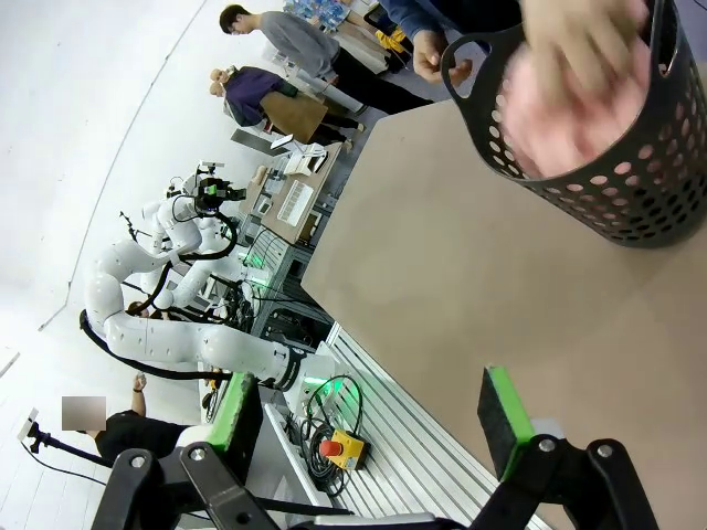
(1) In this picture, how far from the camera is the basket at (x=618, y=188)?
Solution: 0.26 m
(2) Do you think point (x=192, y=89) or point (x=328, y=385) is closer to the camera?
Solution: point (x=328, y=385)
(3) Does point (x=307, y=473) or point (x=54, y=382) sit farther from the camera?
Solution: point (x=54, y=382)
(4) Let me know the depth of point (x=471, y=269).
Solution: 0.61 m
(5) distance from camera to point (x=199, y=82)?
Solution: 3.60 m
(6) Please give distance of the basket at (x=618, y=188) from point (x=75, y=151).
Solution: 4.62 m
